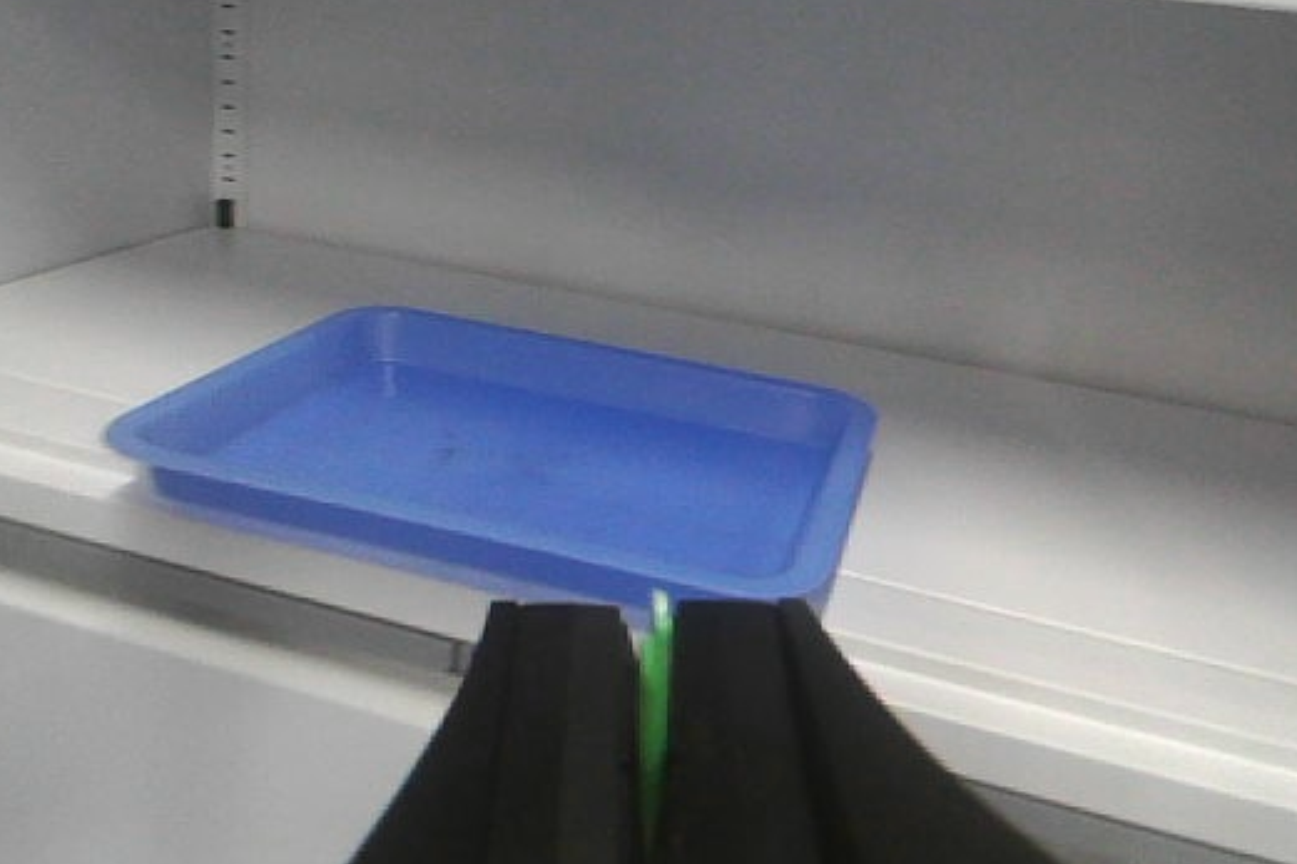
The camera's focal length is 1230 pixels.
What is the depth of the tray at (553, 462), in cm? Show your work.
Physical span ~ 32.2 cm
Endpoints: (177, 389), (846, 520)
Span in the image = sqrt((846 - 177)**2 + (520 - 389)**2) = 682 px
Distance from the camera = focal length * physical span / span in the image = 1230 * 32.2 / 682 = 58.1 cm
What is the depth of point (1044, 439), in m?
0.728
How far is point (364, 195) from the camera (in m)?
0.972
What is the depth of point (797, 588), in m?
0.461
